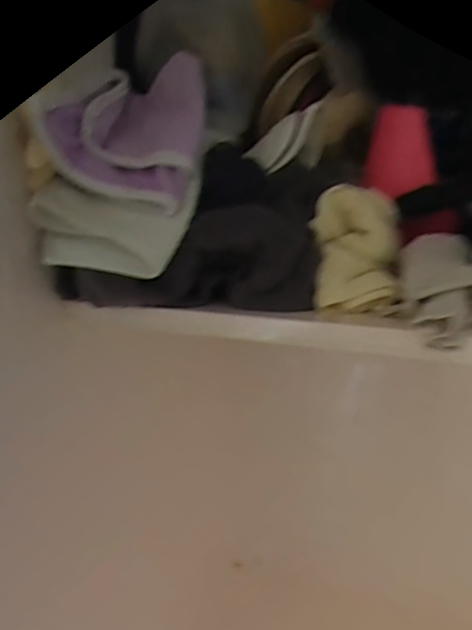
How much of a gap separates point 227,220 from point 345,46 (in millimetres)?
232

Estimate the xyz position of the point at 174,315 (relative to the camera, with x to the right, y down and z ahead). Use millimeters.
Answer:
(-54, 0, 451)

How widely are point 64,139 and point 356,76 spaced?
0.304 m

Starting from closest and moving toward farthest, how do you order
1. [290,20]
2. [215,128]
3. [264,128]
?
[215,128] → [264,128] → [290,20]

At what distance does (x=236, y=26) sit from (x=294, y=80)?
0.262ft

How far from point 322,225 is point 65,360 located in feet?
0.900

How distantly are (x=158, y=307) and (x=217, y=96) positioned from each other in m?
0.210

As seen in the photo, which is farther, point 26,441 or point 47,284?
point 26,441

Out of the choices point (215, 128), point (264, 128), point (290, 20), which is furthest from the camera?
point (290, 20)

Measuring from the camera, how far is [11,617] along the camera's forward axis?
0.707 metres

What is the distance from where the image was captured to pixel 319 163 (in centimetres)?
51.9

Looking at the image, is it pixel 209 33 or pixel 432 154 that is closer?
pixel 209 33

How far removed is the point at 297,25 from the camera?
0.602 metres

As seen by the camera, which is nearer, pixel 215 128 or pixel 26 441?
pixel 215 128

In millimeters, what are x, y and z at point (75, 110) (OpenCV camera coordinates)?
(-154, -195, 483)

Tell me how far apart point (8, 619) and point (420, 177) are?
2.559 feet

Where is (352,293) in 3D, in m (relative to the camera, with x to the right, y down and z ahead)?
(0.101, -0.018, 0.438)

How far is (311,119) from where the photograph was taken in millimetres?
462

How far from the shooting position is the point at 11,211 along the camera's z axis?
450mm

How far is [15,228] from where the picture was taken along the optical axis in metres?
0.487

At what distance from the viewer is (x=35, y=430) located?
56.5 centimetres

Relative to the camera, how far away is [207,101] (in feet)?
1.527

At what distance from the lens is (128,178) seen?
44.4 centimetres
